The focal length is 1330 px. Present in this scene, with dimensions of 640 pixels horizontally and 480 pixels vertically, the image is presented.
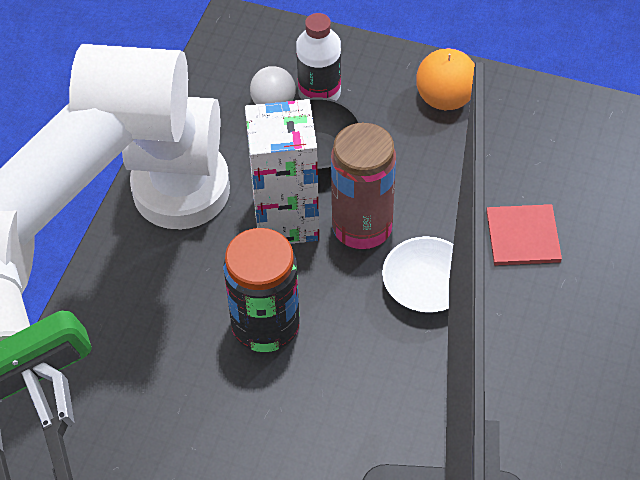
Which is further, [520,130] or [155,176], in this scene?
[520,130]

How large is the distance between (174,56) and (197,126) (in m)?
0.22

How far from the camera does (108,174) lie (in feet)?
9.06

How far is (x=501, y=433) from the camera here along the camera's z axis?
140.9 cm

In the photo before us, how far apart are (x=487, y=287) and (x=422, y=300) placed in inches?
3.05

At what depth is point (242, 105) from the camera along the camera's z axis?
1.67 m

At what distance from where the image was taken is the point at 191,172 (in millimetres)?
1494

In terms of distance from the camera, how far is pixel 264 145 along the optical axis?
1.41 m

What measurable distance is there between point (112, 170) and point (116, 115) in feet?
5.05

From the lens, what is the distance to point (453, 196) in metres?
1.59

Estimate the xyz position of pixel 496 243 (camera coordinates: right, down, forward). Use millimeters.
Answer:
(205, 4, 1539)

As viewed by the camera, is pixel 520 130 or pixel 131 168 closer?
pixel 131 168

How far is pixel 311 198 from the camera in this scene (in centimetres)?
148.4

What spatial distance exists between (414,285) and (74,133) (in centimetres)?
45.8

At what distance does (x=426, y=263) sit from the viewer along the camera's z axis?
1528mm

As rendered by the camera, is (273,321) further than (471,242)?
Yes

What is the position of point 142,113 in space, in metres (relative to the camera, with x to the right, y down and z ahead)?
(-0.166, -0.118, 1.241)
